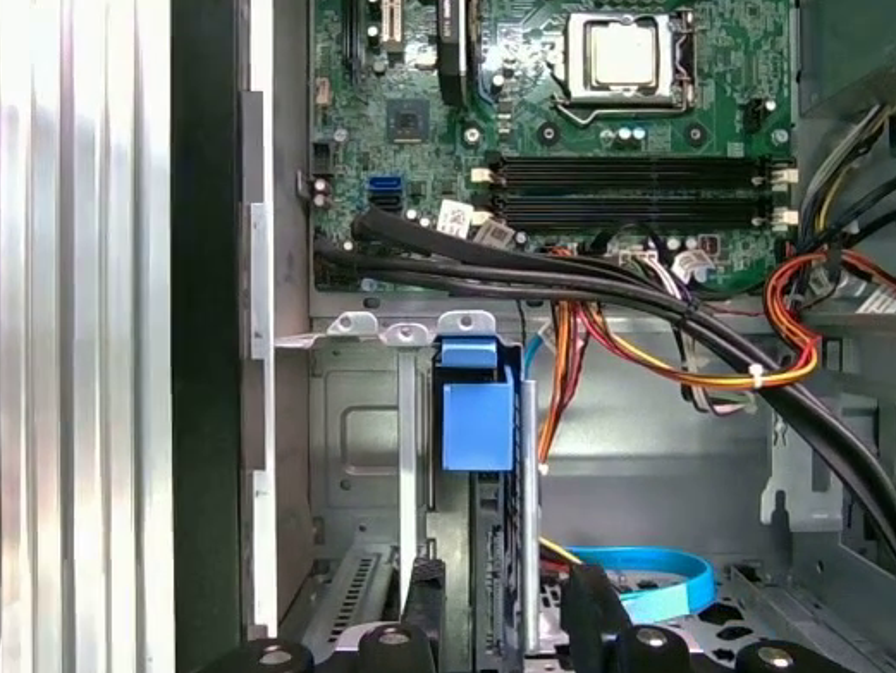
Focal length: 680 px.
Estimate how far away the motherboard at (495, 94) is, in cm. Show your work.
Real span ~ 24.1 cm
Endpoints: (313, 94), (790, 94)
Apparent span = 790 - 313 = 477 px
Depth = focal length * real span / apparent span = 680 * 24.1 / 477 = 34.4 cm
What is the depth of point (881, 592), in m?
0.27
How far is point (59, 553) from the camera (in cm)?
36.0
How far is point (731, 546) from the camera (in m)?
0.36
